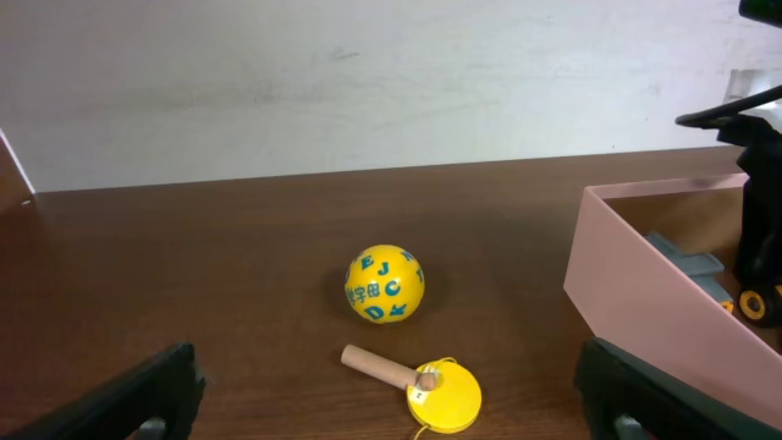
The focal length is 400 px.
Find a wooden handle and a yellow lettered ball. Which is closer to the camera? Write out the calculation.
Wooden handle: at (400, 377), depth ~ 27.5 cm
Yellow lettered ball: at (384, 279), depth ~ 32.0 cm
Compare the depths: 27.5 < 32.0
Closer: wooden handle
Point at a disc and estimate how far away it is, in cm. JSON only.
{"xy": [444, 407], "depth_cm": 25.6}
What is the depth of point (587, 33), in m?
0.54
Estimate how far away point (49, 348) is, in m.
0.33
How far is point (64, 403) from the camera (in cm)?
28.5
